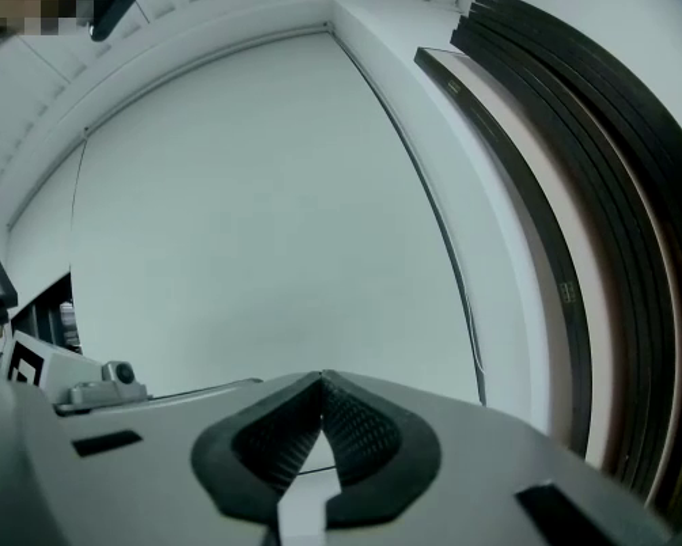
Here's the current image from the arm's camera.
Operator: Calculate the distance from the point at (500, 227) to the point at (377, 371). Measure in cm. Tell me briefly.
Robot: ~59 centimeters
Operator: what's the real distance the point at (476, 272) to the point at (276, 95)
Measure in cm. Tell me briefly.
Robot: Looks like 111 centimeters.
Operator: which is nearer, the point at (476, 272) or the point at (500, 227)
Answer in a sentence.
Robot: The point at (500, 227) is nearer.
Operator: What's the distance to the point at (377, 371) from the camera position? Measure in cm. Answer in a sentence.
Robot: Its depth is about 64 centimeters.
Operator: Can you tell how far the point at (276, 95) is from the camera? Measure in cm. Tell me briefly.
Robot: Depth: 73 centimeters.
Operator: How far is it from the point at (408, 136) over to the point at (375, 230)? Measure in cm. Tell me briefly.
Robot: Looks like 47 centimeters.
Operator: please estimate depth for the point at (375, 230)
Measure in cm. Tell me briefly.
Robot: 71 centimeters or so.
